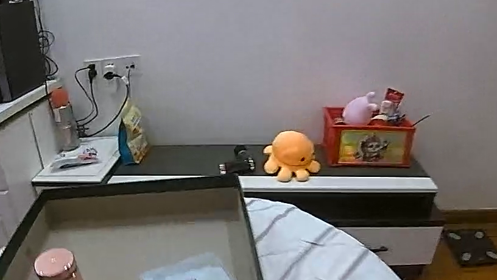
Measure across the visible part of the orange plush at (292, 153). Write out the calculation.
Actual span ≈ 16.0 cm
Endpoints: (292, 130), (292, 177)
Span in pixels = 177 - 130 = 47 px
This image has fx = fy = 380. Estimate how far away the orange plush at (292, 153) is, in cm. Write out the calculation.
Depth = focal length × actual span / span in pixels = 380 × 16.0 / 47 = 129.4 cm
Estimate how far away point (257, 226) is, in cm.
49.1
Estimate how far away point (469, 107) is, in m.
1.31
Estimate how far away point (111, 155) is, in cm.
143.6
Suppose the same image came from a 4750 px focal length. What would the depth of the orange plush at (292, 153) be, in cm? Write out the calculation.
Depth = focal length × actual span / span in pixels = 4750 × 16.0 / 47 = 1617.0 cm
